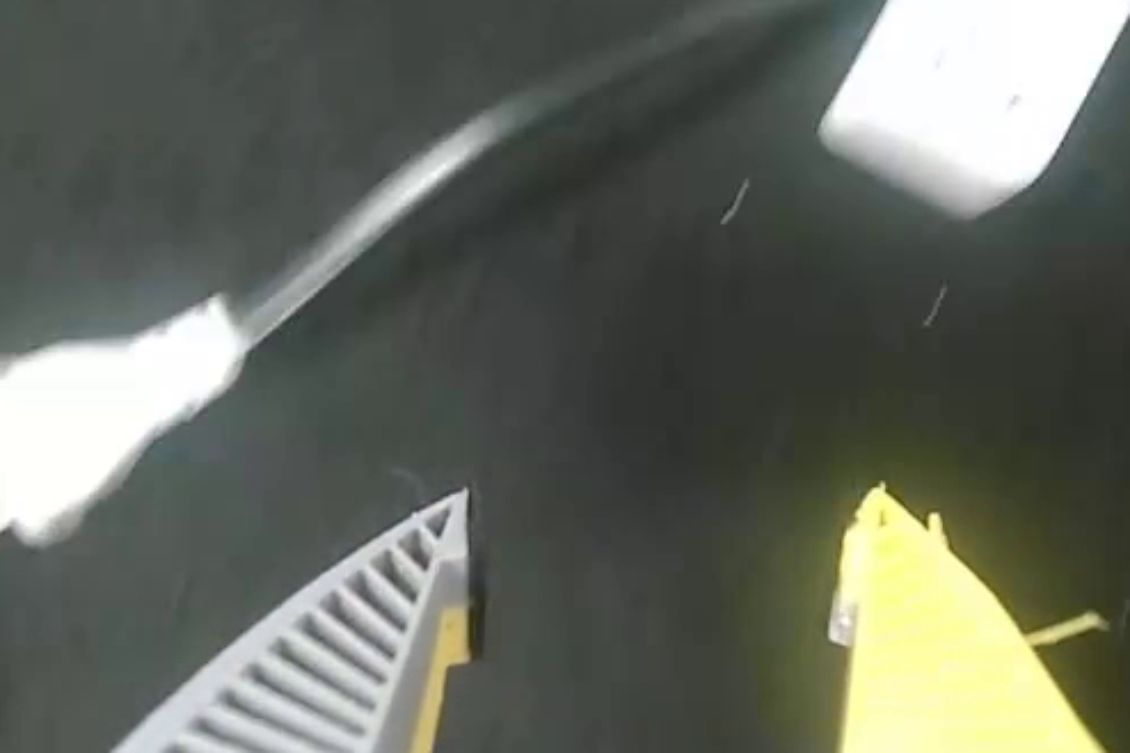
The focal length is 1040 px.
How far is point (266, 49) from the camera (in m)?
0.171
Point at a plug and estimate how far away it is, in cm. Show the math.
Position in the image: (53, 422)
Endpoints: (10, 357), (121, 478)
Span in the image = sqrt((121 - 10)**2 + (478 - 357)**2) = 164 px
Actual span ~ 2.7 cm
Distance from the camera = focal length * actual span / span in the image = 1040 * 2.7 / 164 = 17.1 cm
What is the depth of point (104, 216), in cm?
17.0
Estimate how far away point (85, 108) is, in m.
0.171
